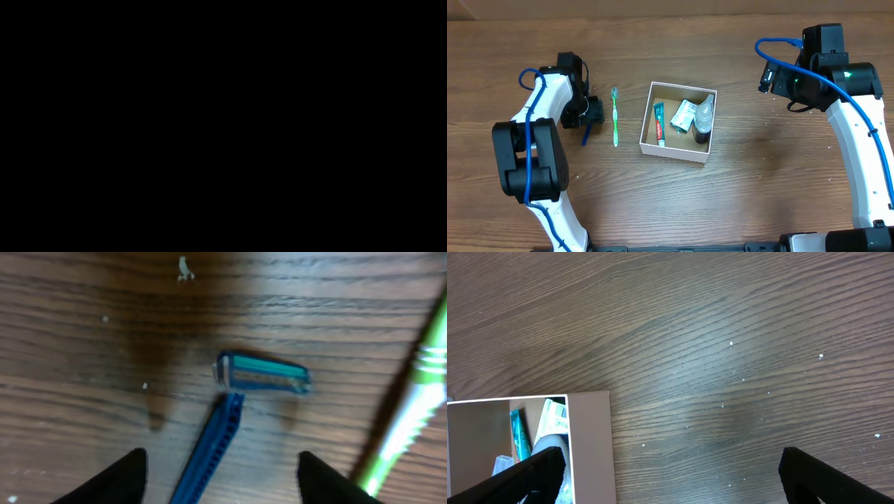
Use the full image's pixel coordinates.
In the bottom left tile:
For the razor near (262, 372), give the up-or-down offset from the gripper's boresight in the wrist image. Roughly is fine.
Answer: Up by 3 centimetres.
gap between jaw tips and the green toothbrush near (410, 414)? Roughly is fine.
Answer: 8 centimetres.
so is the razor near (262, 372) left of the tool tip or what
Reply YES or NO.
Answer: NO.
